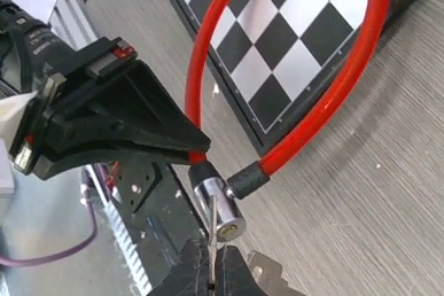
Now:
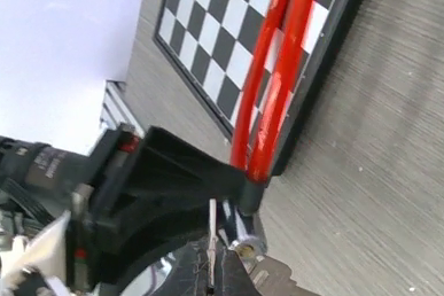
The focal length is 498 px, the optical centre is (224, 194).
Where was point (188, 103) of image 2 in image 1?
[174, 39]
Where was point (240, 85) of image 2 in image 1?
[253, 38]
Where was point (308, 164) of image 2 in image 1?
[315, 146]
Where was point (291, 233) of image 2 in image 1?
[277, 211]
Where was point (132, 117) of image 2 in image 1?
[91, 31]
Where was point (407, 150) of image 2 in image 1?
[440, 162]
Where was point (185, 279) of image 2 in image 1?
on the gripper
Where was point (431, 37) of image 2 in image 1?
out of view
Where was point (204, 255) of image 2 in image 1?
on the gripper
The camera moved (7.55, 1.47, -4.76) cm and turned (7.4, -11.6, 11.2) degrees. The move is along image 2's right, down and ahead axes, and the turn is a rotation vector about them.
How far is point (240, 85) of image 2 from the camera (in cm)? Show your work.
In image 1: (253, 38)
Lens distortion: small
Corrected for the turn = (253, 38) rotated by (-7.4, 11.6, -11.2) degrees = (329, 90)
Shift in x = 329 − 240 = 89 px
Pixels from centre = 329 − 224 = 105 px
Depth = (focal length × move right − pixels from centre × move ahead) / shift = (498 × 7.55 − 105 × (-4.76)) / 89 = (3759.9 − (-499.8)) / 89 = 4259.7 / 89 = 47.9 cm
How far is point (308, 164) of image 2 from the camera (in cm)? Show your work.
In image 1: (315, 146)
Lens distortion: small
Corrected for the turn = (315, 146) rotated by (-7.4, 11.6, -11.2) degrees = (418, 182)
Shift in x = 418 − 308 = 110 px
Pixels from centre = 418 − 224 = 194 px
Depth = (focal length × move right − pixels from centre × move ahead) / shift = (498 × 7.55 − 194 × (-4.76)) / 110 = (3759.9 − (-923.44)) / 110 = 4683.34 / 110 = 42.6 cm
